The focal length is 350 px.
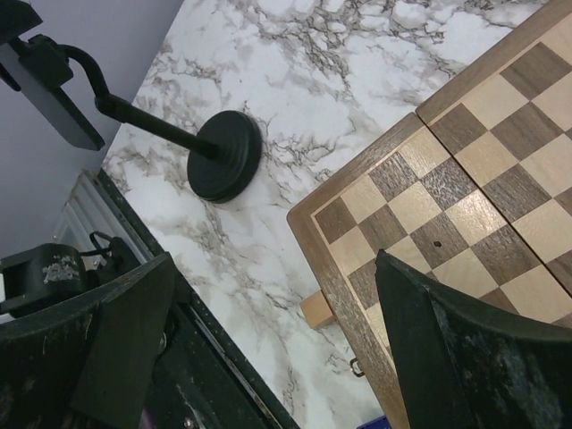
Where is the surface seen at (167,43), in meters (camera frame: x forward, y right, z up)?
(0.554, -0.192, 0.276)

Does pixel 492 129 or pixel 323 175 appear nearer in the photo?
pixel 492 129

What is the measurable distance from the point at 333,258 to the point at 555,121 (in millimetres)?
181

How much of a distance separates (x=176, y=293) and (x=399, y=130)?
325mm

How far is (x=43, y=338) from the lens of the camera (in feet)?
0.236

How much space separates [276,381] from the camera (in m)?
0.335

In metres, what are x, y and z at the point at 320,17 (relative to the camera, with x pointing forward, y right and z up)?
(0.385, 0.035, 0.220)

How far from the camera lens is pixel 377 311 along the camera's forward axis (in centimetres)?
26.8

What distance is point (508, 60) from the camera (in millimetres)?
246

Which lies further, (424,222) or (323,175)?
(323,175)

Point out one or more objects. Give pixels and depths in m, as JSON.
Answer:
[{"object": "chessboard", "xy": [465, 143], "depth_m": 0.252}]

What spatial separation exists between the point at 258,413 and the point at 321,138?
28.0 cm

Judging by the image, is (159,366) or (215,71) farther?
(215,71)

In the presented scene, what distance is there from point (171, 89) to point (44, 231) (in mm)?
380

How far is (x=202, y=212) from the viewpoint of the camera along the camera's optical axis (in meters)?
0.437

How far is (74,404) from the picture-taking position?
0.266ft

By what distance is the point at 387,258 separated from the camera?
134 millimetres

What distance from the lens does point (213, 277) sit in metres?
0.407
